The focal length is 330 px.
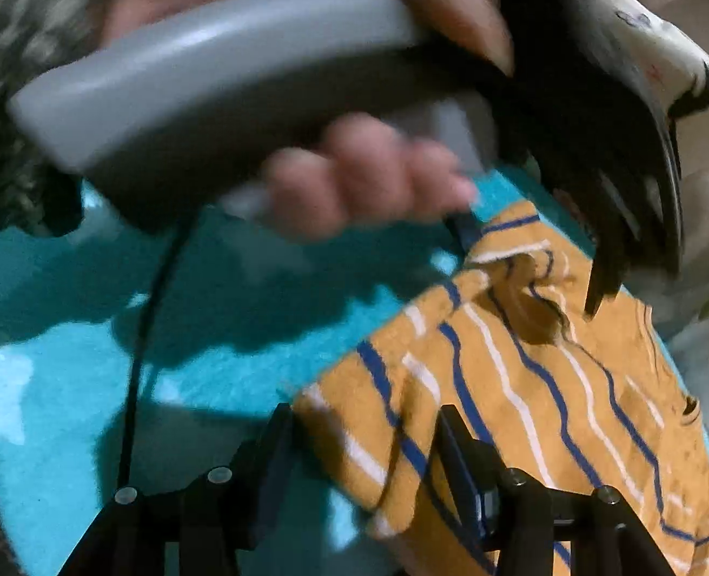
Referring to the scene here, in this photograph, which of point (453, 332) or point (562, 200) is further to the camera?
point (562, 200)

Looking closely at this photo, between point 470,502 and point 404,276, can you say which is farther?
point 404,276

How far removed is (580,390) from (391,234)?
0.146m

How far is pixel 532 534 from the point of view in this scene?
45 mm

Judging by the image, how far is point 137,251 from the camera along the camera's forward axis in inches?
5.52

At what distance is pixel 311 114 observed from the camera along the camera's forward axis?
0.199ft

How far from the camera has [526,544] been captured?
1.68 inches

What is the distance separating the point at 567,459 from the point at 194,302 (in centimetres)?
19.8

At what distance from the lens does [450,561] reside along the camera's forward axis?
85 millimetres

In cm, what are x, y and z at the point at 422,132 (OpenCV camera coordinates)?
(1.6, -3.8, 7.4)

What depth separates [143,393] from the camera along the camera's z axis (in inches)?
4.19

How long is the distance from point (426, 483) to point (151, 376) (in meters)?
0.114

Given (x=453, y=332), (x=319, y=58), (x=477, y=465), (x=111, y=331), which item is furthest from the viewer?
(x=453, y=332)

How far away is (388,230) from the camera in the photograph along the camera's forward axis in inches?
7.72

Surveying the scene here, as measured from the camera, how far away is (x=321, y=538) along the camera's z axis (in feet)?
0.311

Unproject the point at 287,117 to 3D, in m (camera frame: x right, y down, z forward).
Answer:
(-0.014, -0.034, 0.059)

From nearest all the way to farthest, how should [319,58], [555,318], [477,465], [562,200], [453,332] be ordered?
1. [319,58]
2. [477,465]
3. [453,332]
4. [555,318]
5. [562,200]

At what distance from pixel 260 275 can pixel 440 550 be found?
5.55 inches

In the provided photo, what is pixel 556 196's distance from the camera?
1.004 feet

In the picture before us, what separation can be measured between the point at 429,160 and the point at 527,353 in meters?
0.132

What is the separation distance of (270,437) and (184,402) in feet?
0.156

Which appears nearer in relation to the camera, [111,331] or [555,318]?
[111,331]

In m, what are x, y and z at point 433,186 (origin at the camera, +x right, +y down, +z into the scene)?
(0.020, -0.026, 0.079)
